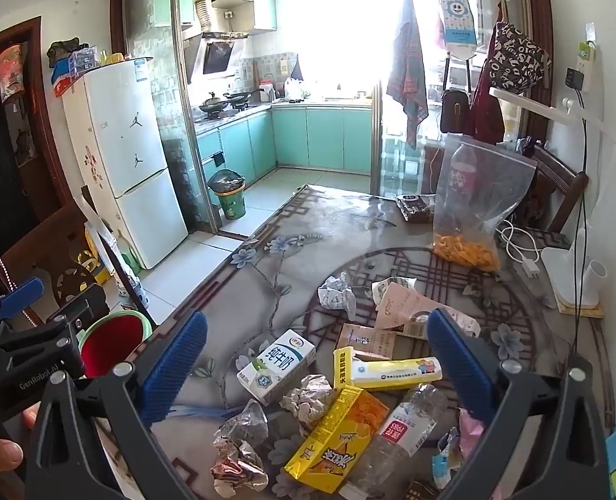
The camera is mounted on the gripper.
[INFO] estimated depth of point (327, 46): 244.7 centimetres
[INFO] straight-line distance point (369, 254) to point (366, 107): 225.3 centimetres
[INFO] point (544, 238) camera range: 54.8 centimetres
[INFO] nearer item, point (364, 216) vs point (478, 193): Point (478, 193)
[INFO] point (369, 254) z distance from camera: 58.6 centimetres
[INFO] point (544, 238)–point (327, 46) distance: 301.2 centimetres
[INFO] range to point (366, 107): 231.2 centimetres
